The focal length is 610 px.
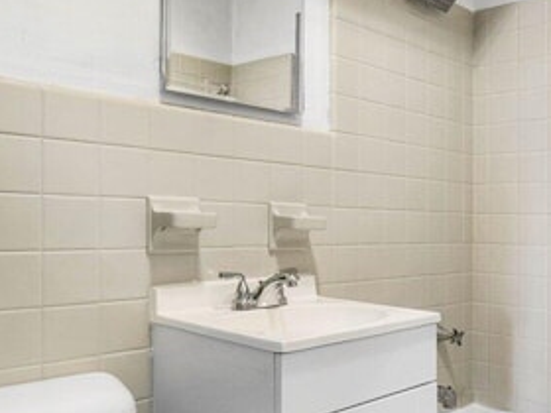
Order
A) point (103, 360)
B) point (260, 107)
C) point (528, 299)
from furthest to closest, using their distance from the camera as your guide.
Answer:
1. point (528, 299)
2. point (260, 107)
3. point (103, 360)

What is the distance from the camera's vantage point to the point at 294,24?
72.8 inches

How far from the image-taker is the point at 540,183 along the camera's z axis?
2202 mm

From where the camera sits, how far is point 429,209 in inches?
88.4

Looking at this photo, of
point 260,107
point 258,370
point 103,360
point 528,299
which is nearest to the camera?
point 258,370

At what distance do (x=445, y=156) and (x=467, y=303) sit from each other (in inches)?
23.8

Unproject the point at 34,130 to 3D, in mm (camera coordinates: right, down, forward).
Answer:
(-491, -155, 1366)

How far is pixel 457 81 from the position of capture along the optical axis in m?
2.38

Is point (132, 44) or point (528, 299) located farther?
point (528, 299)

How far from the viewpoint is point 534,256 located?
221cm

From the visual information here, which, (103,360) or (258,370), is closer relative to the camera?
(258,370)

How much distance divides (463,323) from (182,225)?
1386 mm

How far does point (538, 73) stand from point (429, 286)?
902mm

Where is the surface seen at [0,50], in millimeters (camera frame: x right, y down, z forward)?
(-543, -313, 1342)

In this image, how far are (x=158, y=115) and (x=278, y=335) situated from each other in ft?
2.12

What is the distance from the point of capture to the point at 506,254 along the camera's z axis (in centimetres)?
229

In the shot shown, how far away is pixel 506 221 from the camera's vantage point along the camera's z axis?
2.30 metres

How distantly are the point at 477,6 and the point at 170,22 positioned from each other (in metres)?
1.43

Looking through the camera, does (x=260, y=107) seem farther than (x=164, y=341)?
Yes

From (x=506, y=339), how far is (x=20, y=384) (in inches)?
67.9

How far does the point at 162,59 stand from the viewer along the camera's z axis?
1.56m

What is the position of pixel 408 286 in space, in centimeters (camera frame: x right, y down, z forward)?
(48, 29, 214)

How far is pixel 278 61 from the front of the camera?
181 centimetres
